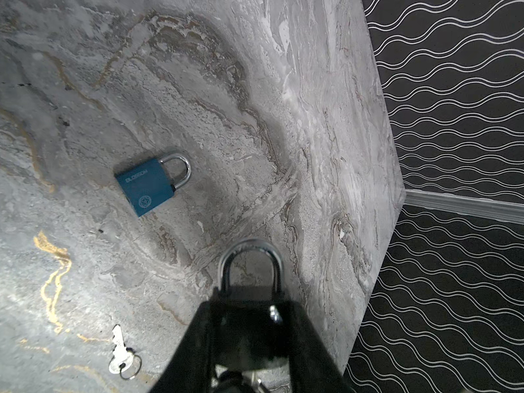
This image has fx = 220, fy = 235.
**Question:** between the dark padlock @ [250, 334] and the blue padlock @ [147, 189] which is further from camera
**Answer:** blue padlock

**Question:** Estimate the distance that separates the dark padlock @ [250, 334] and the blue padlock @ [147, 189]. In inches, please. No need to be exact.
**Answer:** 6

